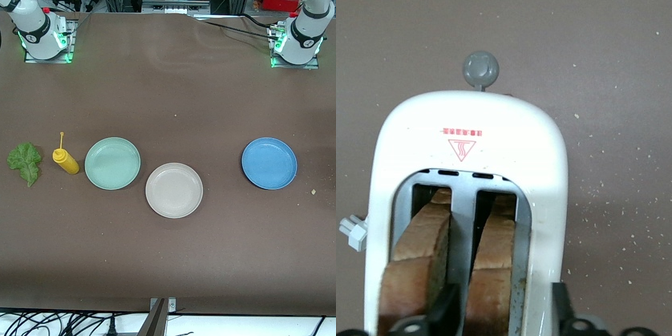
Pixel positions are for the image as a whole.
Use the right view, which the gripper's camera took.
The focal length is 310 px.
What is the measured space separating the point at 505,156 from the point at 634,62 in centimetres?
22.4

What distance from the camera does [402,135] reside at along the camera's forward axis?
0.637 feet

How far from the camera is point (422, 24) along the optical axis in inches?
14.00

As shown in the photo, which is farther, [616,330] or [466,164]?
[616,330]

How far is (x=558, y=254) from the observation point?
0.195m

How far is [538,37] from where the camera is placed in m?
0.340

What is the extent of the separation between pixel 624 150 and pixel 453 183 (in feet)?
0.710

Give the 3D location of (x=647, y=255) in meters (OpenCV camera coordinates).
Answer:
(0.161, 0.099, 0.336)

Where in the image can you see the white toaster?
[471, 158]

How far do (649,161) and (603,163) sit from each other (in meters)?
0.049

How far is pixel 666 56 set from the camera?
0.324 meters

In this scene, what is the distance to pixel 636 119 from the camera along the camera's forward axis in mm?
331

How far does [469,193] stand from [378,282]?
3.21 inches

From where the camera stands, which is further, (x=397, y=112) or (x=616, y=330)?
(x=616, y=330)

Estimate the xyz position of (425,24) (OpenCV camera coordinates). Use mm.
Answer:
(-86, -158, 355)

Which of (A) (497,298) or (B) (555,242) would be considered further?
(B) (555,242)

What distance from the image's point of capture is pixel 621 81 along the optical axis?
1.086 ft

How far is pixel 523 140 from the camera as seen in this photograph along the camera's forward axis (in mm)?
187
